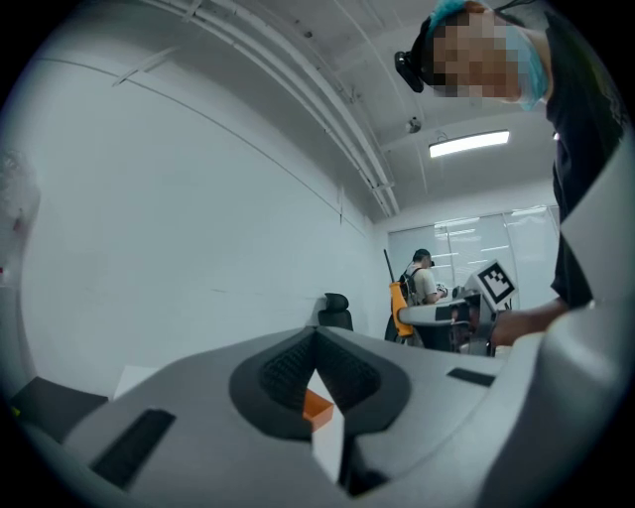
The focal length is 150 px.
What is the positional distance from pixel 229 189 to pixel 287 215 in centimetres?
49.5

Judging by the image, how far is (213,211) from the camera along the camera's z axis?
2.491 feet

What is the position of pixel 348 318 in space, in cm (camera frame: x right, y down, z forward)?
(33.3, 67.4, 147.0)

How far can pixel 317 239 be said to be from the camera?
4.844 ft

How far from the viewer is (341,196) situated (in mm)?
2052

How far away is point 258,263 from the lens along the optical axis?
3.147 feet

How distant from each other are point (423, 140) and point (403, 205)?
127.7 centimetres

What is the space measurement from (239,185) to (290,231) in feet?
1.714

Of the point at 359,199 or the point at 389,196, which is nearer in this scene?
the point at 389,196

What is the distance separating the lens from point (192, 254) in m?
0.652

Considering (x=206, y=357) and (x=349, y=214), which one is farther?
(x=349, y=214)

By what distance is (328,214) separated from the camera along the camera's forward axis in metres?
1.713

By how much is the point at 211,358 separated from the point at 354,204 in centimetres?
259.4

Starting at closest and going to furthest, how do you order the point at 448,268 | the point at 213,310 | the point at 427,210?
1. the point at 213,310
2. the point at 448,268
3. the point at 427,210

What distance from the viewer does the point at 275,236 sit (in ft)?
3.588

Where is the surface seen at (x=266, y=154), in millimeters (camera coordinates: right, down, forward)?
(-426, -851, 1098)

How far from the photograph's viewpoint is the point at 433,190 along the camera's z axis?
2.353 m

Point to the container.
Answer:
(317, 405)
